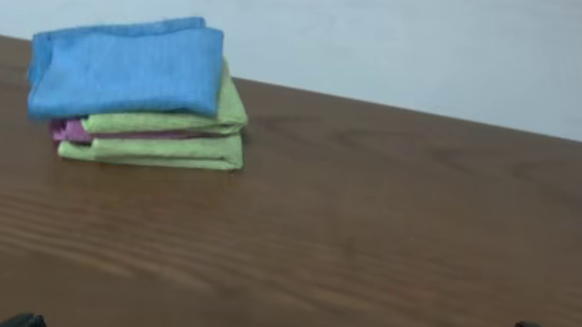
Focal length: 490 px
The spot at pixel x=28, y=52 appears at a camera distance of 60.0 cm.
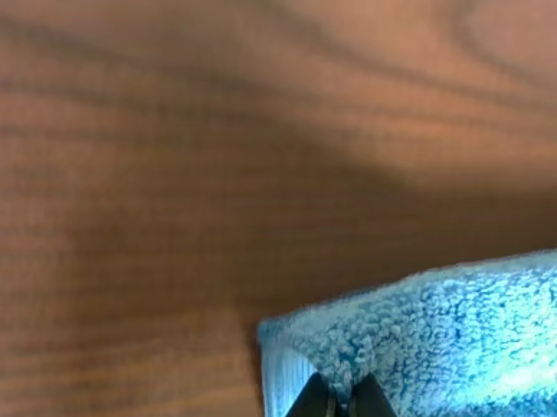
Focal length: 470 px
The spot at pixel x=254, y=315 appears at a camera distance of 15.1 cm.
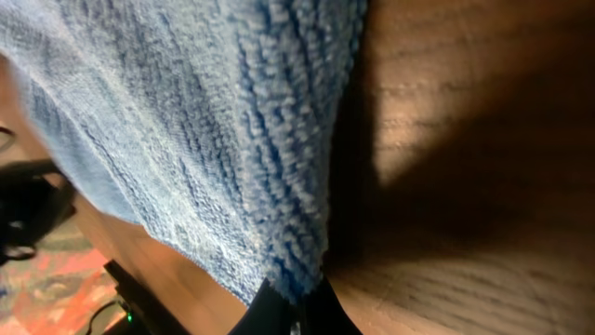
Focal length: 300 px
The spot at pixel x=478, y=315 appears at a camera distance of 5.9 cm.
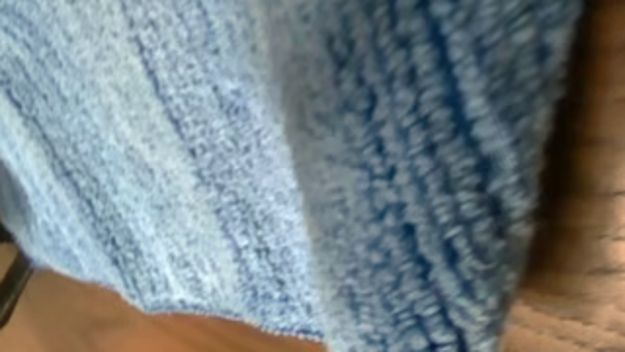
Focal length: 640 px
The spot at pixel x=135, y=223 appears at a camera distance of 16.8 cm.
